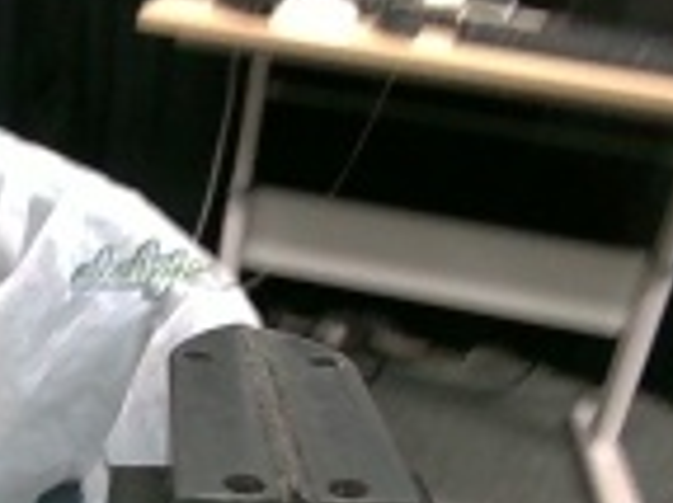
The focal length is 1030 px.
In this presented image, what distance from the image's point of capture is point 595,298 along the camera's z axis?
185.9cm

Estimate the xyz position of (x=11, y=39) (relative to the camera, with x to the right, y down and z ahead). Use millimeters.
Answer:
(-650, -423, 2005)

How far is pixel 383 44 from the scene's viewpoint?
141.3 centimetres

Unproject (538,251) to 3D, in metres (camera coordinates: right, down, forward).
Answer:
(0.337, 0.005, 1.856)

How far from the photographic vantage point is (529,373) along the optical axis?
2.137 m

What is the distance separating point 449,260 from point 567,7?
47.1 cm

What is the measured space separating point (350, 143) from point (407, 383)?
1.573ft

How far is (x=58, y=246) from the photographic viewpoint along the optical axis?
0.632 ft

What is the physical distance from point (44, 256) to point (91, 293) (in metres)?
0.016

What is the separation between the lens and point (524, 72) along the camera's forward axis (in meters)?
1.391

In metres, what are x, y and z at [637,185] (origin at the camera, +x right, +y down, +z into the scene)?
(0.495, -0.105, 1.851)

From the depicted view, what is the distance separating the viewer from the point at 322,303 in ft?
7.108

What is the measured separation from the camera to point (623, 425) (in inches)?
80.33

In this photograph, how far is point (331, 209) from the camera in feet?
6.108

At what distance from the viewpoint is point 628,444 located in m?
1.979

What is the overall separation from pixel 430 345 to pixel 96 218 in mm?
1985

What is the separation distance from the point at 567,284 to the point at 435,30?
59.0 cm
